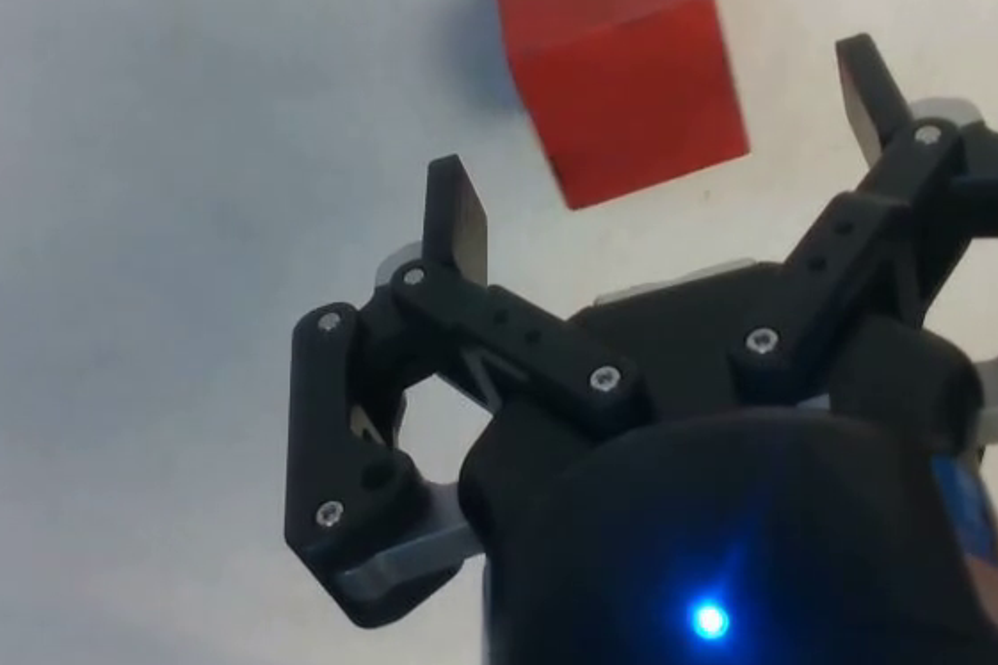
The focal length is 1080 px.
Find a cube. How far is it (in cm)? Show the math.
Location: (621, 48)
Opposite edges: (515, 88), (719, 20)
Span in the image = √((719 − 515)² + (88 − 20)²) = 215 px
Physical span ≈ 4.8 cm
Depth = focal length × physical span / span in the image = 1080 × 4.8 / 215 = 24.1 cm
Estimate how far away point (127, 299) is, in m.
0.350
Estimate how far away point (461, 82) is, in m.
0.308
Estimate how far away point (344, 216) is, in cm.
33.6
